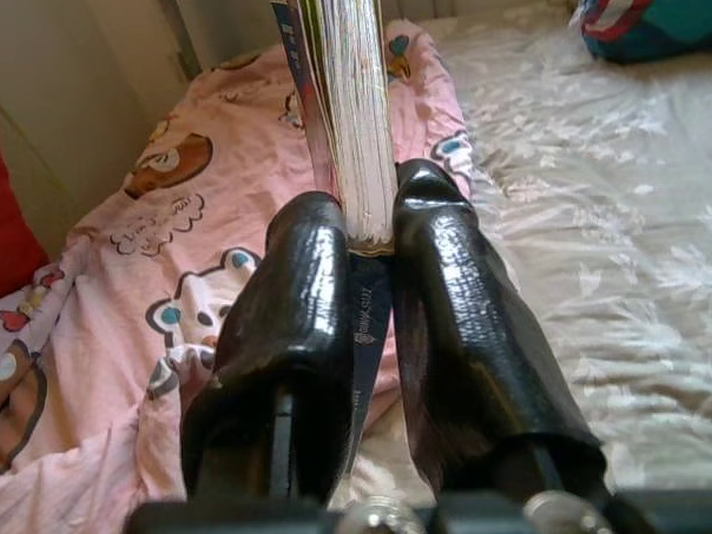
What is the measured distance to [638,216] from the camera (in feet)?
1.961

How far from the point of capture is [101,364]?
1.724 feet

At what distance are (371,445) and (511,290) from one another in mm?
406

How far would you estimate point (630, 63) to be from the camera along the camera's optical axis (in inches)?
34.18

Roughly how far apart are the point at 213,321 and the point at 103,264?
0.255m

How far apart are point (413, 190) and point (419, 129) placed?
74.2 centimetres

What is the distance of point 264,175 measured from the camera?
77.8 cm

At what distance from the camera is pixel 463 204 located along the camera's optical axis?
81 mm

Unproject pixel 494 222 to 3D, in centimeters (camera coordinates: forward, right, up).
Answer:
(63.8, 18.6, 6.0)

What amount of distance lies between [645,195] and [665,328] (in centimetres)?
22.3

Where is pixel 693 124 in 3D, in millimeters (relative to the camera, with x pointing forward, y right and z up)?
(705, 507, 214)

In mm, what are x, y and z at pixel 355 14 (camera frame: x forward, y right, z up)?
(85, 0, 46)

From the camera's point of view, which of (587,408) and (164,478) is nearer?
(164,478)

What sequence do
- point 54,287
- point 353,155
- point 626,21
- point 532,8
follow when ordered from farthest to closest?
1. point 532,8
2. point 626,21
3. point 54,287
4. point 353,155

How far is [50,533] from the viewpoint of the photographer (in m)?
0.330

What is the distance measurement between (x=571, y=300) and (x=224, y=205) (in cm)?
51.7

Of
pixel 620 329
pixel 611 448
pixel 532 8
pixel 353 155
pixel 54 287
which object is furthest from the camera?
pixel 532 8

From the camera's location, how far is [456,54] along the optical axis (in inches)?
40.61

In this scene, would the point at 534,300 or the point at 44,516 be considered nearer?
the point at 44,516

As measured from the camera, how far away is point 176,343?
0.552 metres

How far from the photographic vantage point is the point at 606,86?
82.9 cm

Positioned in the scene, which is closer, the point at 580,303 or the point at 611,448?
the point at 611,448

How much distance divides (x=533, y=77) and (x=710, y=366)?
0.650m
